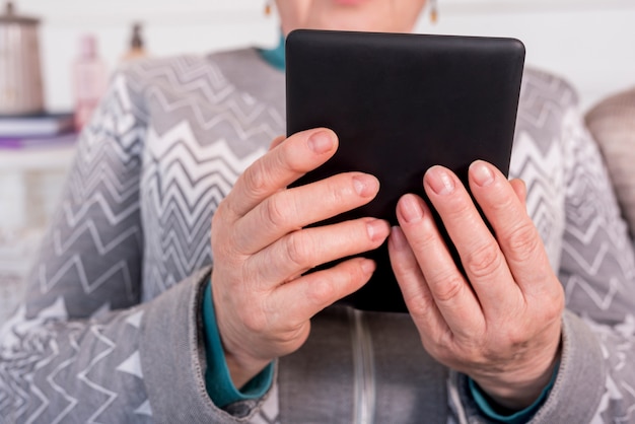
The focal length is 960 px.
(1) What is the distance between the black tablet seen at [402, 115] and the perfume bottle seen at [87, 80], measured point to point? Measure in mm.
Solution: 717
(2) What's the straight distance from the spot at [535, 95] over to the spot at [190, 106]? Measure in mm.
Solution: 277
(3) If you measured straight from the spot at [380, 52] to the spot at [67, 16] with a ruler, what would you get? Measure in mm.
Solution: 963
